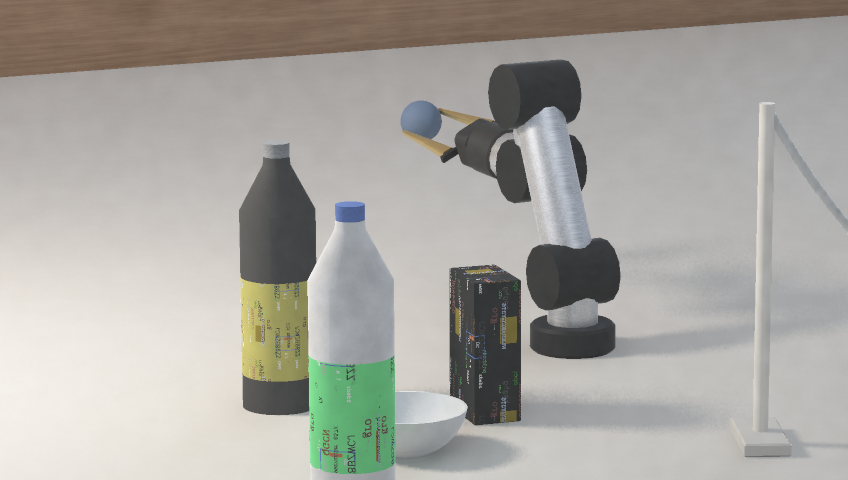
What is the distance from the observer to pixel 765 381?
9.773 feet

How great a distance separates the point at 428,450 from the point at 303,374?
0.244m

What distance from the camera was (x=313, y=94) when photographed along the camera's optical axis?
17.920ft

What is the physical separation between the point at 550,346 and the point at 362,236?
0.685m

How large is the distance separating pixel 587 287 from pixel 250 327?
1.560 feet

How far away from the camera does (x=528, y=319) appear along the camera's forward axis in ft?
11.727

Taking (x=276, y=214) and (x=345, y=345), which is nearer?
(x=345, y=345)

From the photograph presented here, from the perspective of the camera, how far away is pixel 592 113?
5213 mm

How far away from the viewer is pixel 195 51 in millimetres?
5898

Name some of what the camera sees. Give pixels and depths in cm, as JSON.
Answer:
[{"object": "ball", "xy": [421, 119], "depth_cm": 369.0}, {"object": "bottle", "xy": [276, 286], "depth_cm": 309.2}]

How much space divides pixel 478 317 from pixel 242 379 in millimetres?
301

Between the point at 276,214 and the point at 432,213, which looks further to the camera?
the point at 432,213

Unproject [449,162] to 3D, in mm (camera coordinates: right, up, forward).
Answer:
(44, 135, 4707)

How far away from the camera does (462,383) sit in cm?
310.6

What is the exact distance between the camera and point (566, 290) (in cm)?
335.2

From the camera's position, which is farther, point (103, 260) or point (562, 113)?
point (103, 260)

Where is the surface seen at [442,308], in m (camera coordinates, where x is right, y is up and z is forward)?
(0.025, -0.092, 3.638)

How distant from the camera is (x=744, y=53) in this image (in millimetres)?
6005
